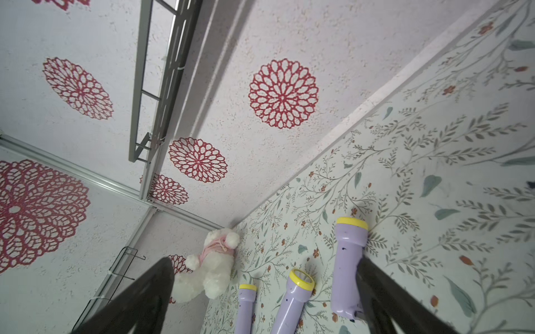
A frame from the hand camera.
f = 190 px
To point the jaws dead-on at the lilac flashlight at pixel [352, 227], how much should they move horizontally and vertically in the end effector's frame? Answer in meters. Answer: To line the gripper up with the lilac flashlight at pixel [352, 227] in its own frame, it should move 0.126 m right and 0.113 m down.
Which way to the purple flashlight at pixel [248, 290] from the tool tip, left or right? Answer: I'm going with left.
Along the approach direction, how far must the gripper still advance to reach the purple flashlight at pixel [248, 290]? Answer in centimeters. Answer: 22.3 cm in the pointing direction.
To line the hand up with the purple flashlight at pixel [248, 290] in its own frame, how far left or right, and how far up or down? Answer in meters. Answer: It's 0.045 m left and 0.385 m down in the gripper's frame.
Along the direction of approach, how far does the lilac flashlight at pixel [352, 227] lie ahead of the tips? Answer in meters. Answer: 0.145 m from the fingertips.
